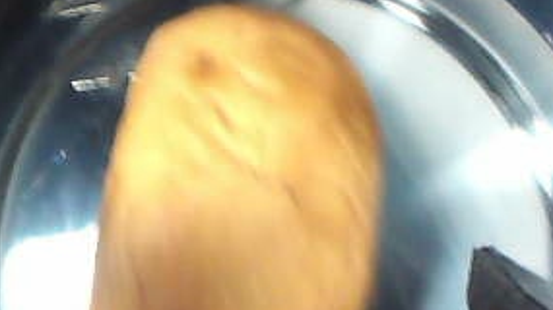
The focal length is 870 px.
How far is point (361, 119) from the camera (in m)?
0.16
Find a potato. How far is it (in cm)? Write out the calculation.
Position in the image: (235, 254)
Edge pixels: (98, 242), (373, 284)
Apparent span = √((373 - 98)² + (284 - 242)²) = 278 px
Actual span ≈ 4.8 cm
Distance from the camera = focal length × actual span / apparent span = 870 × 4.8 / 278 = 15.0 cm
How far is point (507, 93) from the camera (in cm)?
21.0
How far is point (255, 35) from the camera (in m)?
0.16
